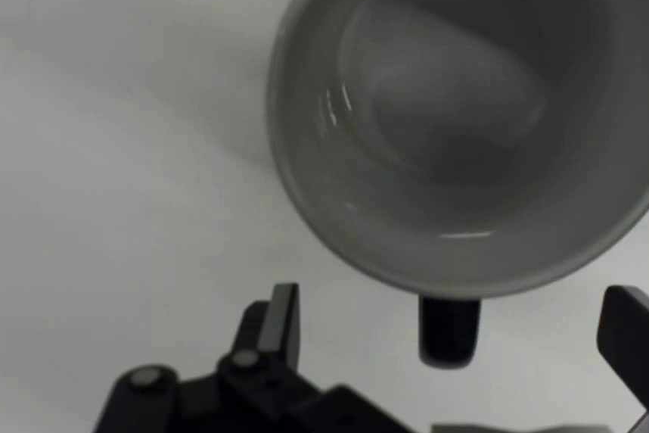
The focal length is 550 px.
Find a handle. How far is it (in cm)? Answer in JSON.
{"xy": [449, 336], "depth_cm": 16.8}
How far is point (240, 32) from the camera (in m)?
0.207
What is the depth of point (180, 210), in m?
0.237
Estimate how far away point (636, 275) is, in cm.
22.9
